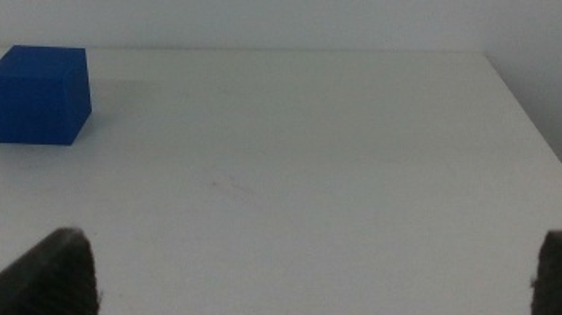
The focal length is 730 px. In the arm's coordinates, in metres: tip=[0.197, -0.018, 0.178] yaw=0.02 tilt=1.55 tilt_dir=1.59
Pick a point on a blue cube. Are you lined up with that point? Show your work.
Blue cube: at (41, 95)
Spot straight below the gripper: below the picture
Error right in the picture ≈ -0.163 m
Error up in the picture ≈ 0.343 m
Picture right, in the arm's axes = (cos(yaw), sin(yaw)) = (cos(0.02), sin(0.02)) = (1.000, 0.020)
Picture up, in the arm's axes = (-sin(yaw), cos(yaw)) = (-0.020, 1.000)
Move = error right × picture right + error up × picture up = -0.163 × (1.000, 0.020) + 0.343 × (-0.020, 1.000) = (-0.170, 0.340) m
Goal = tip + move = (0.197, -0.018) + (-0.170, 0.340) = (0.027, 0.322) m
Length of the move = √((-0.170)² + 0.340²) = 0.380 m
Lined up (within 0.02 m)? 0.380 ≥ 0.02, so no
